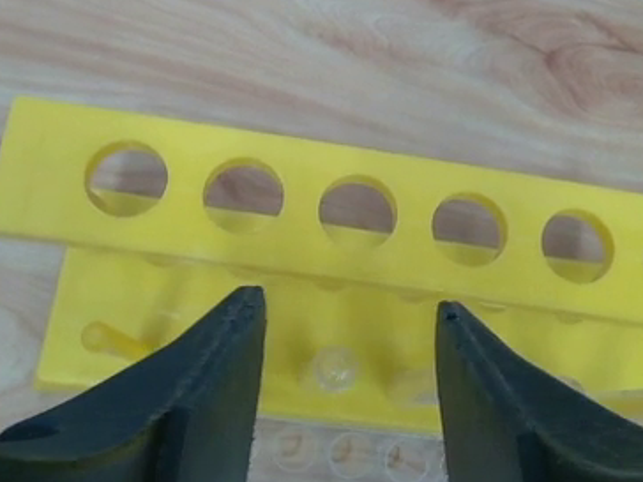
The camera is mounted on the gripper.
Which has the lower depth value, the point at (317, 235) or the point at (103, 442)?
=> the point at (103, 442)
Find the depth of the point at (161, 463). Report lengths in centimeters.
=> roughly 7.9 cm
What's the depth of the point at (387, 45) in this frame? Report lengths in centimeters.
=> roughly 30.6 cm
